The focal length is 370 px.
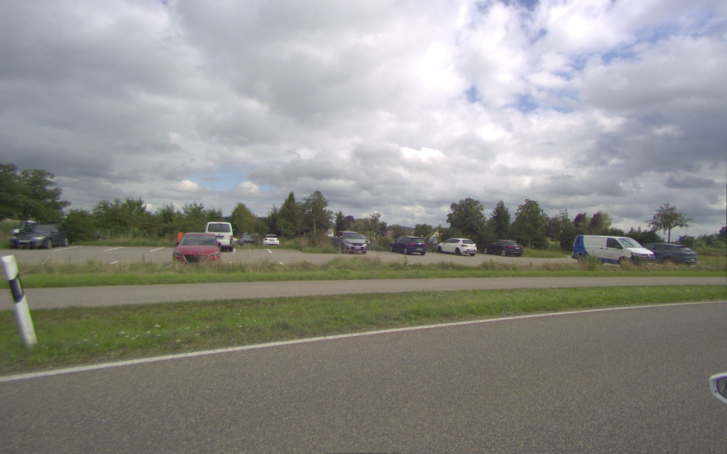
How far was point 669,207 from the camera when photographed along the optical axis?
41898 mm

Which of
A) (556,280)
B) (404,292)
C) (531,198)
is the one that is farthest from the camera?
(531,198)

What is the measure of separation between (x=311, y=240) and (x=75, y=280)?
20.7 metres

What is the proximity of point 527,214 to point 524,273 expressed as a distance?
77.8ft

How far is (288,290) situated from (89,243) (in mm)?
23341

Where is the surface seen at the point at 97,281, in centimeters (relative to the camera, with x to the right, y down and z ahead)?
(-664, 123, 922)

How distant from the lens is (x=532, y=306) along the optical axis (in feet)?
23.4

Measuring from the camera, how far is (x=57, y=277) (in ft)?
29.5

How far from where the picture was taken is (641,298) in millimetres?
8475

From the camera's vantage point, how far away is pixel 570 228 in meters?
44.6

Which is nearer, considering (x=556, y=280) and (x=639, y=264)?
(x=556, y=280)

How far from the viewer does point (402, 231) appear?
179 feet

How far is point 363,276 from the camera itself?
40.3ft

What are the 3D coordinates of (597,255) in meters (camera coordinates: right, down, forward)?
(15.24, 1.64, 24.55)

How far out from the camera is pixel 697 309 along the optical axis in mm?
7485

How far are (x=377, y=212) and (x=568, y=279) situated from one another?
42.4m

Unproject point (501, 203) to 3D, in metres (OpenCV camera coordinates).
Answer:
(17.77, -3.33, 49.08)

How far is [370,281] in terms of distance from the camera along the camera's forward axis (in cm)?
1125

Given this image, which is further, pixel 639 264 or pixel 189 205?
pixel 189 205

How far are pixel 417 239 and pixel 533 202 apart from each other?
1471cm

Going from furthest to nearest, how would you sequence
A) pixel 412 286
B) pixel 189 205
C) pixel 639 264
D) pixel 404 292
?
pixel 189 205 > pixel 639 264 > pixel 412 286 > pixel 404 292

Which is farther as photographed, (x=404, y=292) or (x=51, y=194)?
(x=51, y=194)

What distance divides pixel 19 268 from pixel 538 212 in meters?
38.0
